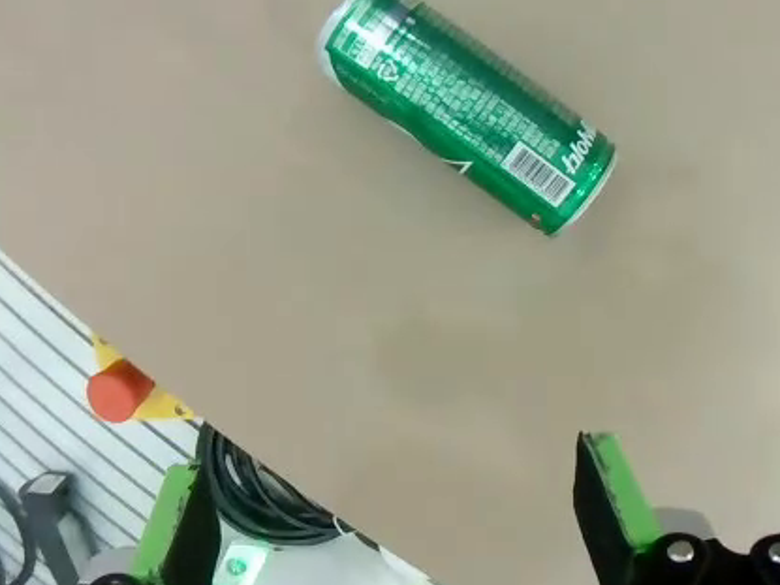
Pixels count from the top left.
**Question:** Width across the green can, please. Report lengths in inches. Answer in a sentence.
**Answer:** The span of the green can from edge to edge is 2 inches.

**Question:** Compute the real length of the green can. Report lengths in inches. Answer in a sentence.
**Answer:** The length of the green can is about 5 inches.

